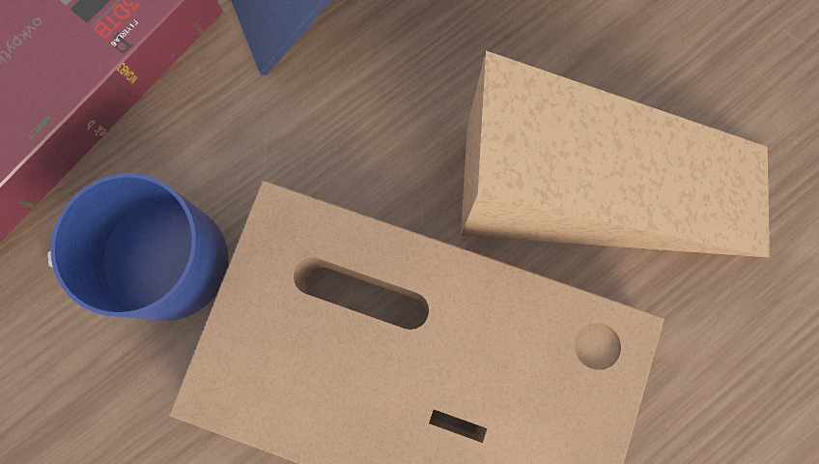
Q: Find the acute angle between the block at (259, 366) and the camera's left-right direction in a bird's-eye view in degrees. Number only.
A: 19
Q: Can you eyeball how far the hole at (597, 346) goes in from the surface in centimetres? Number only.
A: 0.4
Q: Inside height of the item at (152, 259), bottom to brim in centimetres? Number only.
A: 3.9
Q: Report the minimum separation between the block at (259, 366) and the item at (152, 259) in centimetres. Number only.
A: 0.8
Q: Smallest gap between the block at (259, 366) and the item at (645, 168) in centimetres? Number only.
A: 1.0
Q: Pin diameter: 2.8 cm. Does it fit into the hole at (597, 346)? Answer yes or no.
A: no
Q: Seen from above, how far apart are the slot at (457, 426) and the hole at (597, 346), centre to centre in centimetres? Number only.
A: 6.0
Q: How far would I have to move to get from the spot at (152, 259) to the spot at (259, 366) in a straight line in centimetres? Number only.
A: 7.0
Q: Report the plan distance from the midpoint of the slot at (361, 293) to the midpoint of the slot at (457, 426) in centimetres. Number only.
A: 6.1
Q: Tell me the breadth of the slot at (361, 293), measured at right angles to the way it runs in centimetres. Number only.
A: 1.4
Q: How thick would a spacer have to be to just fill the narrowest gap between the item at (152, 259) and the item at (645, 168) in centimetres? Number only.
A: 9.9
